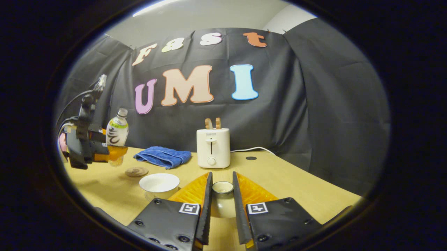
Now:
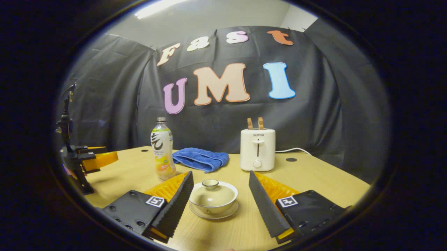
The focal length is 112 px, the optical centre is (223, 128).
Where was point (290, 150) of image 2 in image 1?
[251, 149]
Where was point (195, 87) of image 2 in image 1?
[163, 88]
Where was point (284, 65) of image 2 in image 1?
[251, 67]
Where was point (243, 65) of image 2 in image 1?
[210, 67]
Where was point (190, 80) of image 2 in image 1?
[159, 81]
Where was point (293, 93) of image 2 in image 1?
[256, 94]
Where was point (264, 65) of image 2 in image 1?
[231, 67]
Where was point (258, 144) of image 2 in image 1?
[211, 142]
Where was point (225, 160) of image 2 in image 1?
[185, 158]
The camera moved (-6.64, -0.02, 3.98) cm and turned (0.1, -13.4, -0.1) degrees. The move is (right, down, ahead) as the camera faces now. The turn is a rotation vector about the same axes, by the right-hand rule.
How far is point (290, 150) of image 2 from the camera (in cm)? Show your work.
Match in image 1: (251, 149)
Lens distortion: too large to triangulate
Depth ≈ 56.5 cm
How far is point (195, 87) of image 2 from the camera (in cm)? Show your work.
Match in image 1: (163, 88)
Lens distortion: too large to triangulate
Depth ≈ 73.0 cm
